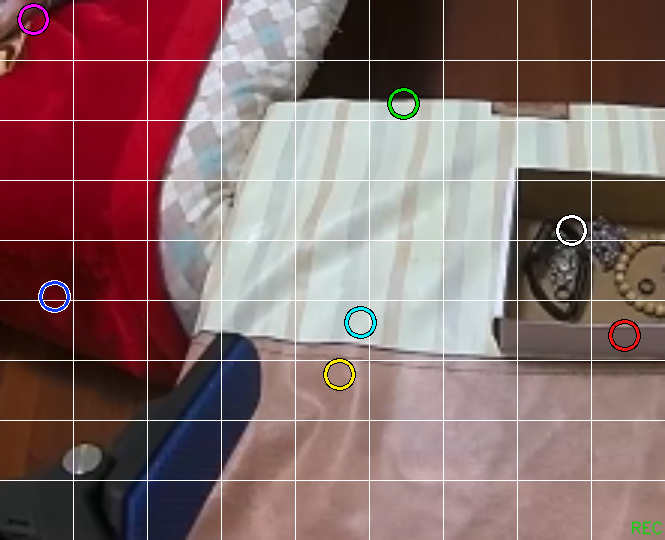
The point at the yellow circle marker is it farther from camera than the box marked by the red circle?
Yes
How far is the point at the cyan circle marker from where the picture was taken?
Approximately 447 millimeters
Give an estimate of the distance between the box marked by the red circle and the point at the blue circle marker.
Approximately 593 millimeters
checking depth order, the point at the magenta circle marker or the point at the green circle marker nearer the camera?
The point at the green circle marker
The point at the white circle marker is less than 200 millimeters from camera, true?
No
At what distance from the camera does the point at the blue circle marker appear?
Approximately 629 millimeters
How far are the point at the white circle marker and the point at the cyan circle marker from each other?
Approximately 178 millimeters
